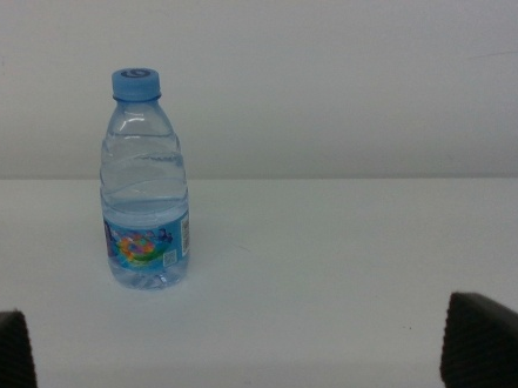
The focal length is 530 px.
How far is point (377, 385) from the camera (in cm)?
34.4
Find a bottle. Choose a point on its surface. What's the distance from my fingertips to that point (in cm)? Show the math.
Where the fingertips would meet: at (244, 357), depth ≈ 11.9 cm
Bottle: at (142, 172), depth ≈ 36.1 cm
Ahead = object depth − fingertip depth = 36.1 − 11.9 = 24.2 cm
Right of the fingertips ≈ -5.4 cm
Down from the fingertips ≈ -6.1 cm
Total distance = √(ahead² + right² + down²) = √(24.2² + (-5.4)² + (-6.1)²) = 25.5 cm
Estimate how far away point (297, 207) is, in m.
0.55
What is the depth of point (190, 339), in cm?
37.7
